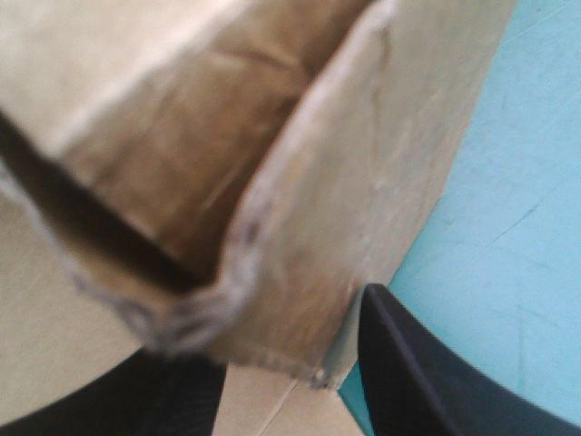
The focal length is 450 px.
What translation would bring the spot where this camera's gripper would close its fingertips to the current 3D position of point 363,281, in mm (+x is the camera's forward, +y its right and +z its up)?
(10, 20, 7)

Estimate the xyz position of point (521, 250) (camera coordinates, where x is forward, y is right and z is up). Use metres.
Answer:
(0.204, 0.105, -0.024)

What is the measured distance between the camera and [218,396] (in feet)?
0.357

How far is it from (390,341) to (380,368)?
0.42 inches

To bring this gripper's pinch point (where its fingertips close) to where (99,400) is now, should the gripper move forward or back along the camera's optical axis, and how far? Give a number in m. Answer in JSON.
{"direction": "back", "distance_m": 0.055}

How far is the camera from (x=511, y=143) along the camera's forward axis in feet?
0.706

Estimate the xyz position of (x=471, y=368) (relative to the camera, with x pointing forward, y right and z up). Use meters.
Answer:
(0.080, 0.032, -0.030)

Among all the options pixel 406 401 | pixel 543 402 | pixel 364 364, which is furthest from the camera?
pixel 543 402

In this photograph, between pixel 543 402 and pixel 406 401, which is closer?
pixel 406 401

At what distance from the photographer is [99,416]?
62 mm

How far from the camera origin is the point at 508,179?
8.35 inches

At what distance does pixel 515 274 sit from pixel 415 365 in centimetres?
14.5

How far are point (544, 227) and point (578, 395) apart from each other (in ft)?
0.232

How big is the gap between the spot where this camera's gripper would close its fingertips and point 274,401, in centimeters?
10.9

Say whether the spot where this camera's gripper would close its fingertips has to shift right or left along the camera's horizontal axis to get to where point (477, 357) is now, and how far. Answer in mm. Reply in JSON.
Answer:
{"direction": "right", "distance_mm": 81}

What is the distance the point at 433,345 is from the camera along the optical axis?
88 millimetres

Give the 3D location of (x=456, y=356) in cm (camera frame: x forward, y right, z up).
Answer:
(8.5, 3.1, -3.0)

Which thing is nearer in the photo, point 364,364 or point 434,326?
point 364,364

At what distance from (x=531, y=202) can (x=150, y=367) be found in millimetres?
189

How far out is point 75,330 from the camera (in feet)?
0.790

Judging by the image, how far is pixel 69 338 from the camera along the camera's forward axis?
240 mm

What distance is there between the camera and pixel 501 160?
215mm

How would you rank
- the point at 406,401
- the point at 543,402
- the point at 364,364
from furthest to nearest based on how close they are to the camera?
the point at 543,402 → the point at 364,364 → the point at 406,401

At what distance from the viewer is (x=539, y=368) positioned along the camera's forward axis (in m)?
0.192

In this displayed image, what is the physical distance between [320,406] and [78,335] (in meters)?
0.132

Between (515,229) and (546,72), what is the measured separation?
0.258ft

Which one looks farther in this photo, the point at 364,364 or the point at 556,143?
the point at 556,143
